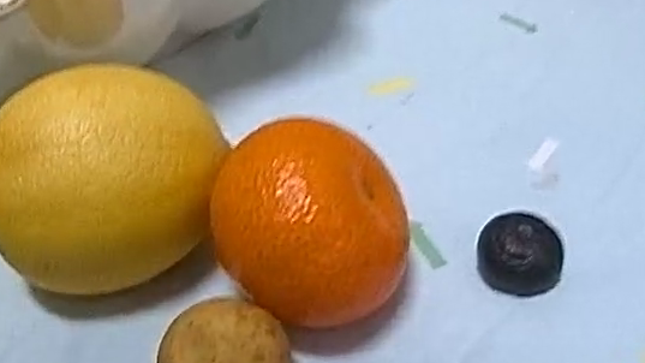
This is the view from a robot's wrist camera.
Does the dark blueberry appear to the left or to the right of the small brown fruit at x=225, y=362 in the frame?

right

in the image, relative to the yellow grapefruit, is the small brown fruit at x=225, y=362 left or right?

right

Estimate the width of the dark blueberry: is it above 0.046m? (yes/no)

No

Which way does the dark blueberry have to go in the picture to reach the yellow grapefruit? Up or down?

up

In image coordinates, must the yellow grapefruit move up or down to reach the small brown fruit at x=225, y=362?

down

